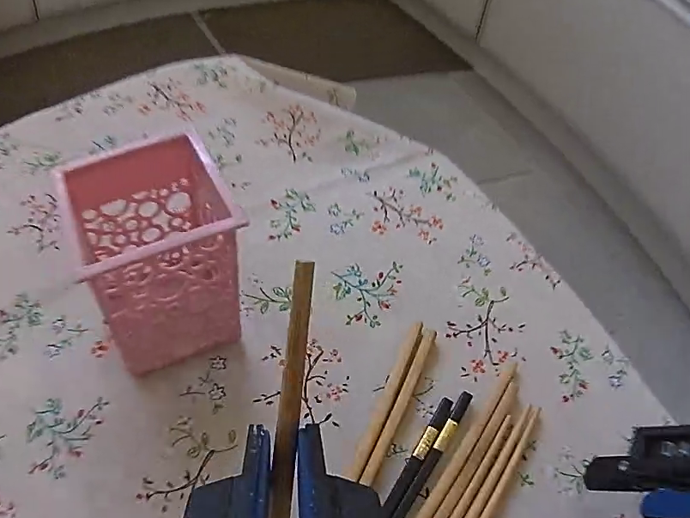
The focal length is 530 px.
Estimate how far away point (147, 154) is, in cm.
25.2
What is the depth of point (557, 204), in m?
0.782
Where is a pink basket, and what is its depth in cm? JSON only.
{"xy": [151, 217], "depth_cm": 27.8}
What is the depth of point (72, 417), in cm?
27.0
